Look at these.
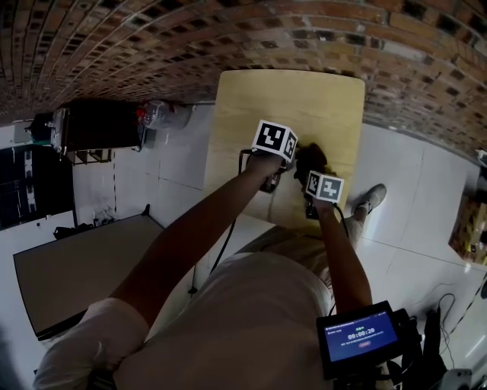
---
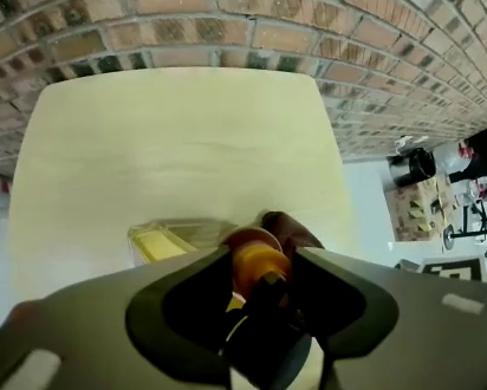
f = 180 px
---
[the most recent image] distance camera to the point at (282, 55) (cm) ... 27
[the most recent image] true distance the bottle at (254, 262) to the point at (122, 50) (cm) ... 37
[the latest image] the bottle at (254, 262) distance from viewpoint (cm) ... 10
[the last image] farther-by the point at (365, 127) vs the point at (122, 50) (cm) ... 40
